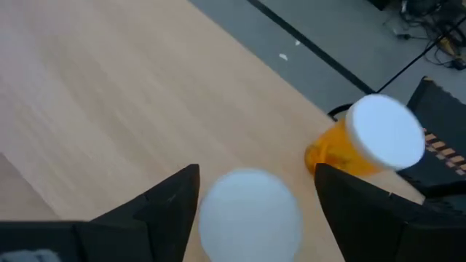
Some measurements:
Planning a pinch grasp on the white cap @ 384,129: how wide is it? roughly 4 cm
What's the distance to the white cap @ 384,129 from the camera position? Depth: 13 cm.
